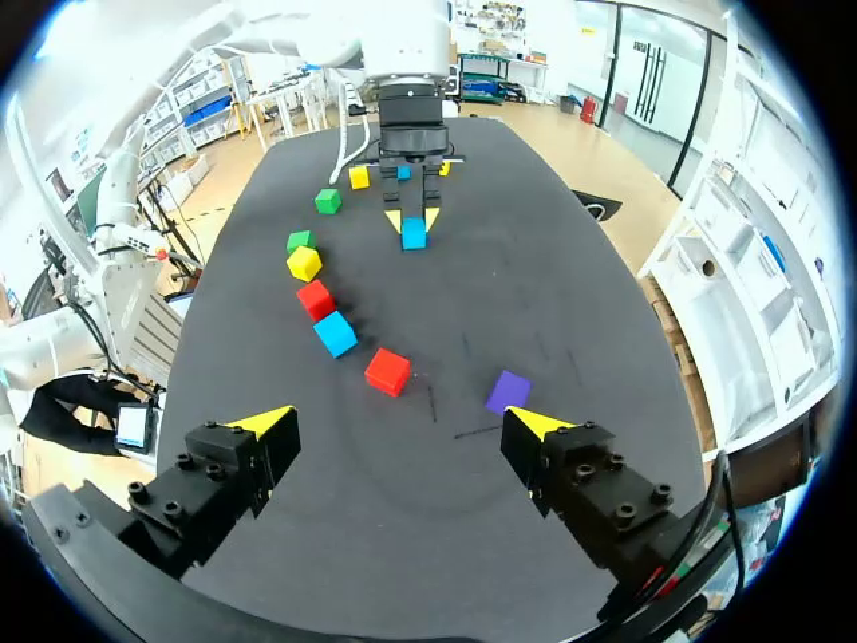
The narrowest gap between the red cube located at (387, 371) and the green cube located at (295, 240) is 187 millimetres.
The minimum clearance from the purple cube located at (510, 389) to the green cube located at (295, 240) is 283 millimetres.
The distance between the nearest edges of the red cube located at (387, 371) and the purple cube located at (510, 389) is 74 millimetres.
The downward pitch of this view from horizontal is 59 deg.
